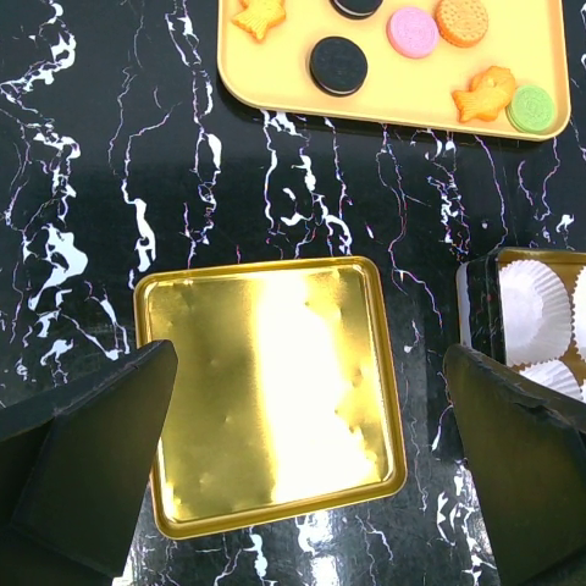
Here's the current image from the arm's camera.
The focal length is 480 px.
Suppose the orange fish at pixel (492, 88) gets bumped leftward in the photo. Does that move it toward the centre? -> Yes
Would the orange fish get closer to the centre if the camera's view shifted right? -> Yes
